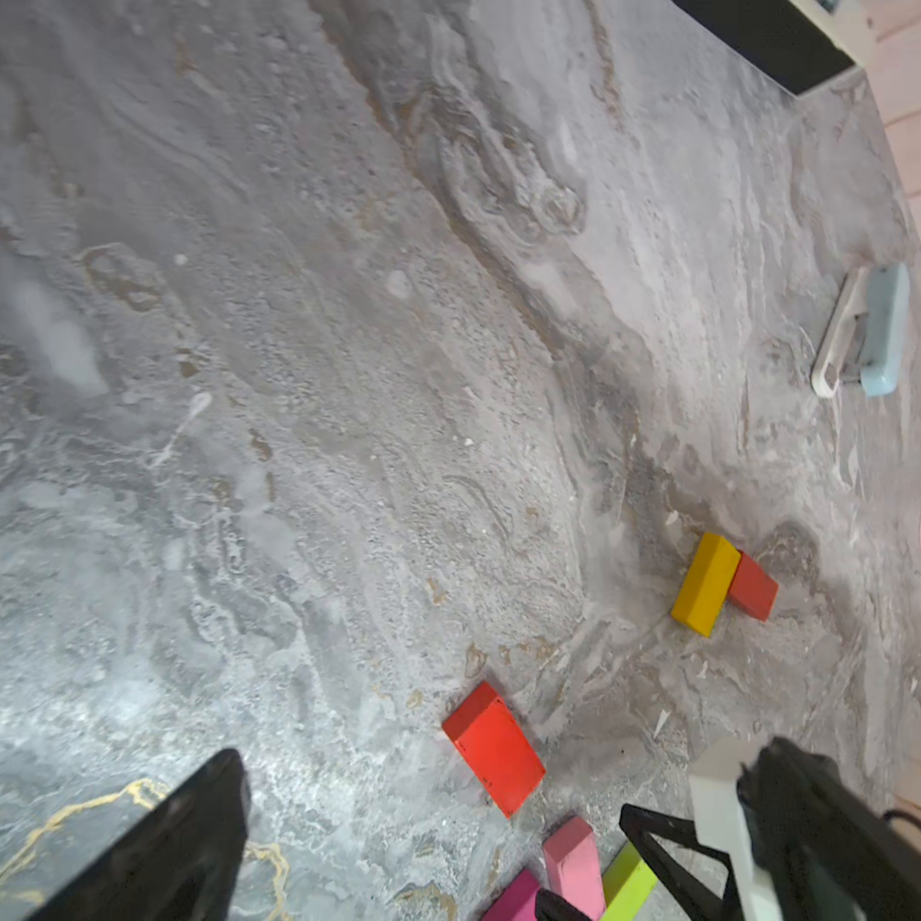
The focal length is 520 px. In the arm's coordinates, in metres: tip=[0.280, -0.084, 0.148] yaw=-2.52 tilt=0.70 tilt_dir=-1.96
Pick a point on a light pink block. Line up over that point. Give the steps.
Light pink block: pixel (570, 852)
Where the gripper would land: (307, 573)
Gap right in the picture ≈ 0.129 m
Gap up in the picture ≈ -0.171 m
Picture right, in the arm's axes = (cos(yaw), sin(yaw)) = (cos(-2.52), sin(-2.52)) = (-0.813, -0.582)
Picture up, in the arm's axes = (-sin(yaw), cos(yaw)) = (0.582, -0.813)
Move = gap right · picture right + gap up · picture up = 0.129 · (-0.813, -0.582) + (-0.171) · (0.582, -0.813) = (-0.204, 0.064) m
Goal = tip + move = (0.280, -0.084) + (-0.204, 0.064) = (0.076, -0.020) m
Distance to move = √((-0.204)² + 0.064²) = 0.214 m
Lined up already (within 0.02 m)? 0.214 ≥ 0.02, so no
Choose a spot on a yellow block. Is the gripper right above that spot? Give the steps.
Yellow block: pixel (713, 567)
Where the gripper would land: (307, 573)
Gap right in the picture ≈ 0.248 m
Gap up in the picture ≈ -0.039 m
Picture right, in the arm's axes = (cos(yaw), sin(yaw)) = (cos(-2.52), sin(-2.52)) = (-0.813, -0.582)
Picture up, in the arm's axes = (-sin(yaw), cos(yaw)) = (0.582, -0.813)
Move = gap right · picture right + gap up · picture up = 0.248 · (-0.813, -0.582) + (-0.039) · (0.582, -0.813) = (-0.224, -0.113) m
Goal = tip + move = (0.280, -0.084) + (-0.224, -0.113) = (0.056, -0.197) m
Distance to move = √((-0.224)² + (-0.113)²) = 0.251 m
Lined up (within 0.02 m)? 0.251 ≥ 0.02, so no
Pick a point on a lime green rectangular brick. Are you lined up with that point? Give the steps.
Lime green rectangular brick: pixel (626, 877)
Where the gripper would land: (307, 573)
Gap right in the picture ≈ 0.178 m
Gap up in the picture ≈ -0.214 m
Picture right, in the arm's axes = (cos(yaw), sin(yaw)) = (cos(-2.52), sin(-2.52)) = (-0.813, -0.582)
Picture up, in the arm's axes = (-sin(yaw), cos(yaw)) = (0.582, -0.813)
Move = gap right · picture right + gap up · picture up = 0.178 · (-0.813, -0.582) + (-0.214) · (0.582, -0.813) = (-0.269, 0.070) m
Goal = tip + move = (0.280, -0.084) + (-0.269, 0.070) = (0.011, -0.014) m
Distance to move = √((-0.269)² + 0.070²) = 0.278 m
Lined up (within 0.02 m)? 0.278 ≥ 0.02, so no
